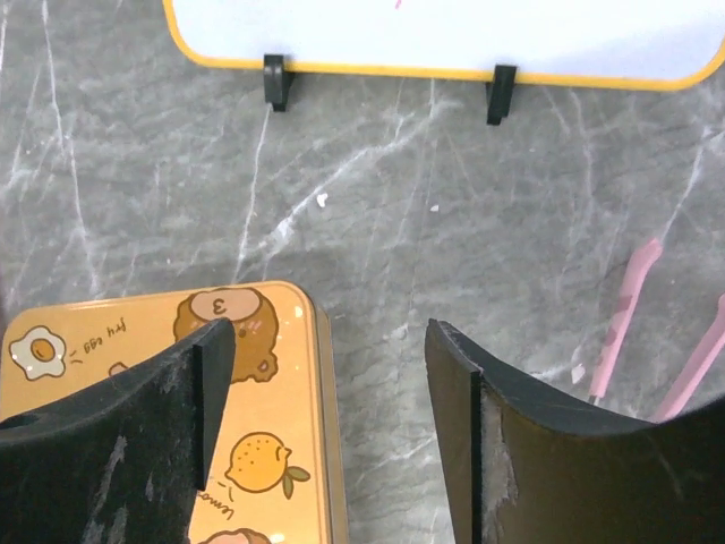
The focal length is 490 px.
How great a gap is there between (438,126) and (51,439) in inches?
12.53

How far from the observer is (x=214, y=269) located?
0.334 meters

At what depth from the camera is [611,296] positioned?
304 millimetres

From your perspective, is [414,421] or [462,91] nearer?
[414,421]

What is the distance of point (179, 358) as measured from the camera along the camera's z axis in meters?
0.108

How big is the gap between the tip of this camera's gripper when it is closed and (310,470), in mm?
123

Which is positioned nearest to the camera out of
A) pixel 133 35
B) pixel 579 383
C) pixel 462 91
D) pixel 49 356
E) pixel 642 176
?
pixel 49 356

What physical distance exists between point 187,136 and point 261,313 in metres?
0.175

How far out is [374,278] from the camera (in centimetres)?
32.2

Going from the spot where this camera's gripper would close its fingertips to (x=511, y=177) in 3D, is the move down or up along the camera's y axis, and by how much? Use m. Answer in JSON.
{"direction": "up", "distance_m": 0.081}

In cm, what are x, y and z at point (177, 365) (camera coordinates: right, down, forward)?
(-4.0, 2.0, 10.4)

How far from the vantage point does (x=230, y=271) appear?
1.092 ft

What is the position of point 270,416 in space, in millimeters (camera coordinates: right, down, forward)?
(-47, 74, 250)

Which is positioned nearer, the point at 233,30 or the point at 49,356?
the point at 49,356

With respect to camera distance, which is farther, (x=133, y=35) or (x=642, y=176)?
(x=133, y=35)

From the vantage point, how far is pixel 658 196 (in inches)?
12.40

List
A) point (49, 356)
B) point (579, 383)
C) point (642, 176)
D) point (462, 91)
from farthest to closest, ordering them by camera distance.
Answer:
point (462, 91) → point (642, 176) → point (579, 383) → point (49, 356)

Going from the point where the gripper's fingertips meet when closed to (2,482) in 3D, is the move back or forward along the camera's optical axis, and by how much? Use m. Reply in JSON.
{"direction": "back", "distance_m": 0.099}

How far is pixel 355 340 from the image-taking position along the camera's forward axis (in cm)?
31.4

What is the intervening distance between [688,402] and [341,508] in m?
0.207

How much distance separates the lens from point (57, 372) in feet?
0.875

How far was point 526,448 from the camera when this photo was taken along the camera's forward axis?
0.067m

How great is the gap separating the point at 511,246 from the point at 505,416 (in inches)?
10.03

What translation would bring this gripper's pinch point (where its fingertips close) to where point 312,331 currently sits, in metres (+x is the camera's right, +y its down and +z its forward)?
(-0.016, 0.013, 0.110)

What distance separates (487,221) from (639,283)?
0.320 feet

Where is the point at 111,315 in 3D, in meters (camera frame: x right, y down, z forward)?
(-0.140, 0.024, 0.268)

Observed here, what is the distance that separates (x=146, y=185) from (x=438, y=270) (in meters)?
0.220
